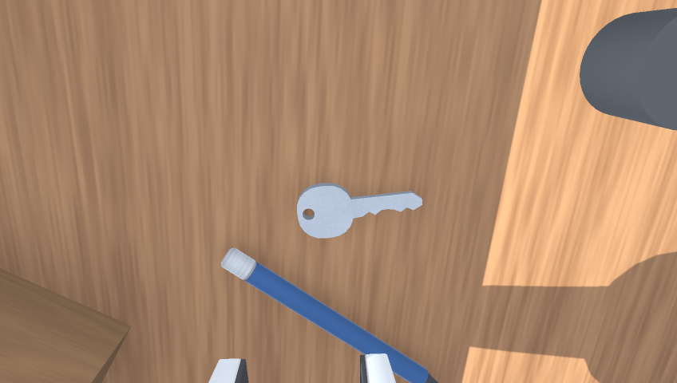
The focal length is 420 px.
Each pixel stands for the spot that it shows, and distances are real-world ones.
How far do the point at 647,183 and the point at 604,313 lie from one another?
5.1cm

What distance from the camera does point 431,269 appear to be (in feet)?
0.49

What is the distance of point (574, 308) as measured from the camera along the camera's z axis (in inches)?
6.12

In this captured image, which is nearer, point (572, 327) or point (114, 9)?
point (114, 9)

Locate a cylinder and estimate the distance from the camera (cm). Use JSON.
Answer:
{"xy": [635, 68], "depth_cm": 10.5}

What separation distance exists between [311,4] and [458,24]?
43 millimetres

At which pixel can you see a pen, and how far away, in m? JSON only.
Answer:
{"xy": [322, 314], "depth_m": 0.146}

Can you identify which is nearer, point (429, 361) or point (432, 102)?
point (432, 102)

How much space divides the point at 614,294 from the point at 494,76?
0.308 ft

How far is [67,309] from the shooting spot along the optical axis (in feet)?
0.47

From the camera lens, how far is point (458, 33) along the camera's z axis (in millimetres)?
124

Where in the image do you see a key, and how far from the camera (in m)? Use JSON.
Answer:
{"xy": [345, 207], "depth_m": 0.137}

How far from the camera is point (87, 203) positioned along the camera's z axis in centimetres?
13.8

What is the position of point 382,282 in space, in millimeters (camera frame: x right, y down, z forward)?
(16, 32, 150)

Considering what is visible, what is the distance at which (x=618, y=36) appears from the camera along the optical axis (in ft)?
0.38

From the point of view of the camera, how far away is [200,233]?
0.14 meters

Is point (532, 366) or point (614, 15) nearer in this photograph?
point (614, 15)

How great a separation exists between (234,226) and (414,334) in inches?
3.07

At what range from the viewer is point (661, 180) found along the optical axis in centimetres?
14.0

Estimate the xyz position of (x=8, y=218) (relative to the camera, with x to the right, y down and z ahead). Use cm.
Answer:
(-10.9, 0.9, 13.9)
